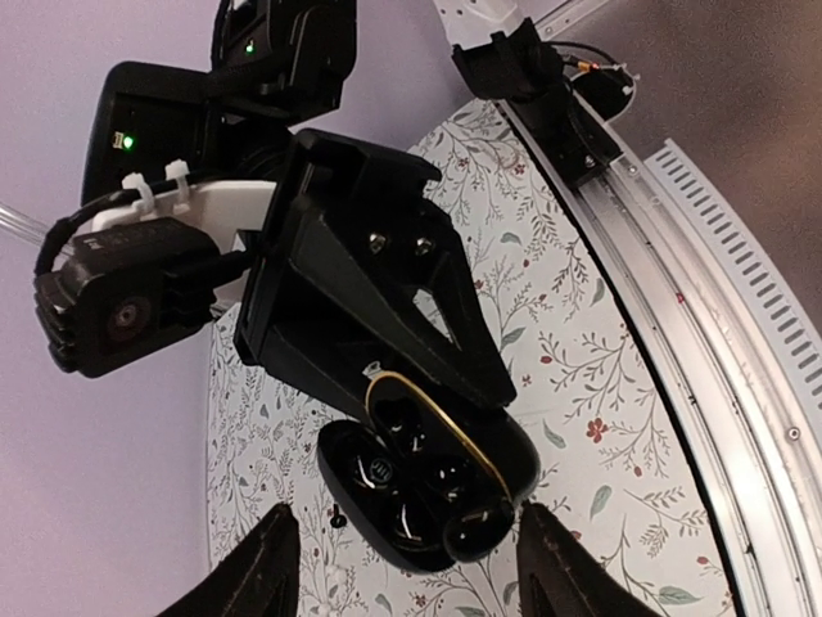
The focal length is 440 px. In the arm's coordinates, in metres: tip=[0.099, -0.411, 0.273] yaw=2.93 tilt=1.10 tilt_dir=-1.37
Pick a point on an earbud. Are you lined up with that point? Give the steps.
Earbud: pixel (475, 532)
Going straight down, the gripper lands at: (444, 524)
Error right in the image ≈ 0.013 m
Error up in the image ≈ -0.002 m
Image right, in the arm's axes = (cos(yaw), sin(yaw)) = (cos(2.93), sin(2.93)) = (-0.978, 0.210)
Image up, in the arm's axes = (-sin(yaw), cos(yaw)) = (-0.210, -0.978)
Move = error right × image right + error up × image up = 0.013 × (-0.978, 0.210) + (-0.002) × (-0.210, -0.978) = (-0.012, 0.005) m
Target = tip + move = (0.099, -0.411) + (-0.012, 0.005) = (0.087, -0.406) m
Distance to move = √((-0.012)² + 0.005²) = 0.013 m
Lined up (within 0.02 m)? 0.013 < 0.02, so yes
